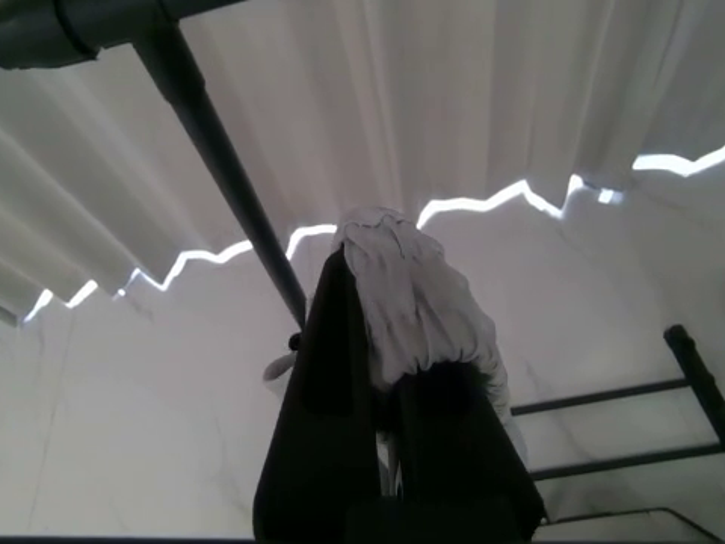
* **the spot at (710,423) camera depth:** 111.7 cm
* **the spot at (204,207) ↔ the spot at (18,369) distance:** 81.7 cm
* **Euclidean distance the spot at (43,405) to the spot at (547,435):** 140.4 cm
